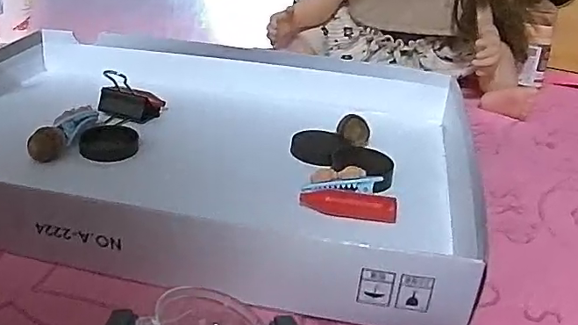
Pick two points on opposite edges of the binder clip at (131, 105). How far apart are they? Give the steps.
Real span ~ 3.7 cm
Endpoints: (103, 88), (153, 118)
Span in pixels = sqrt((153 - 103)**2 + (118 - 88)**2) = 58 px
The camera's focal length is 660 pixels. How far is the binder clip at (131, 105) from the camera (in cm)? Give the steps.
Distance = focal length * real span / span in pixels = 660 * 3.7 / 58 = 42.1 cm
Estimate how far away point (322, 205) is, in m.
0.298
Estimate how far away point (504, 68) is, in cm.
43.6
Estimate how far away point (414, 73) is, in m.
0.400
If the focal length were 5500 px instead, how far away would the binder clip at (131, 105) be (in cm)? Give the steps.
Distance = focal length * real span / span in pixels = 5500 * 3.7 / 58 = 350.9 cm
